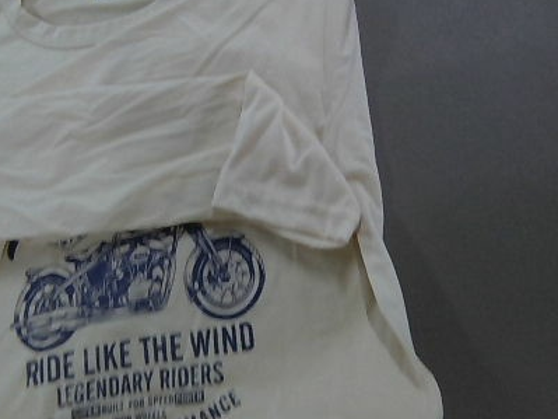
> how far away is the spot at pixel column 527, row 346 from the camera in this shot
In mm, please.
Roughly 365 mm
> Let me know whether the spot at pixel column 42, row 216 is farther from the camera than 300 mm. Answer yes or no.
Yes
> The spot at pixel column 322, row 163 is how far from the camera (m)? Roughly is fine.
Roughly 0.41 m
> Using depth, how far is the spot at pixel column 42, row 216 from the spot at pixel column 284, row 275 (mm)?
Roughly 177 mm
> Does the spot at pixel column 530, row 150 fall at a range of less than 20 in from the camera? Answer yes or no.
Yes
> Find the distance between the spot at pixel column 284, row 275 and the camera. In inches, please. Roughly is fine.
Roughly 16 in
